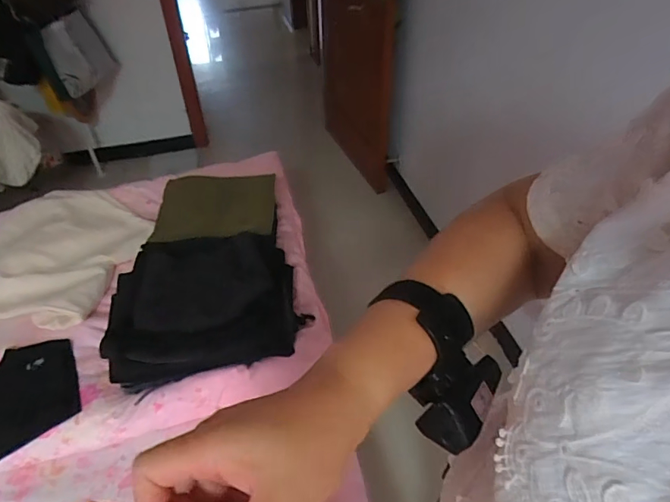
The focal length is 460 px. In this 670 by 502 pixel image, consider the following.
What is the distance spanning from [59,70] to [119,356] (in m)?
1.56

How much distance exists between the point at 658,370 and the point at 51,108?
247.2 cm

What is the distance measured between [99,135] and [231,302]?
6.121 ft

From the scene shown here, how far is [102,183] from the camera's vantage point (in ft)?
7.83

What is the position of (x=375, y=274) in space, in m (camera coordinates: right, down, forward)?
(0.198, 0.117, 2.366)

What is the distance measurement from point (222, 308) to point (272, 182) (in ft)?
1.50

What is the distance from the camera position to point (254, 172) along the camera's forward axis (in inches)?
53.47

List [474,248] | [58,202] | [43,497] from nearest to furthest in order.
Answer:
1. [474,248]
2. [43,497]
3. [58,202]

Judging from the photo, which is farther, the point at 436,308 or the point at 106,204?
the point at 106,204

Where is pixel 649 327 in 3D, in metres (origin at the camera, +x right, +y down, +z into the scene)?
(0.118, 0.029, 0.184)

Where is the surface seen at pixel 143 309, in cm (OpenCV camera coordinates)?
(-36.3, 11.1, 83.7)

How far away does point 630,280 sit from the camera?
21.1 centimetres

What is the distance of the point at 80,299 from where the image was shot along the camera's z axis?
97.6 cm

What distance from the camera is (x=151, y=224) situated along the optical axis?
118.1 centimetres

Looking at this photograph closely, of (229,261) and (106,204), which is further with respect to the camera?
(106,204)

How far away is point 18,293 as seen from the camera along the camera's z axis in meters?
0.99

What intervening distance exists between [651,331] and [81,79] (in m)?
2.22

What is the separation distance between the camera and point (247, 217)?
1.11 meters

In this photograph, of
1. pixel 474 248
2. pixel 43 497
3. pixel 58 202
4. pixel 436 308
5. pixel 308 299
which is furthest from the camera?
pixel 58 202

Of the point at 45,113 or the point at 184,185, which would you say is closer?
the point at 184,185

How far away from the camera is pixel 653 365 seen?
176mm

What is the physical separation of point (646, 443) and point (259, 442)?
0.16 m

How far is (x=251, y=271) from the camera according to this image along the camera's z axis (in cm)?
81.8
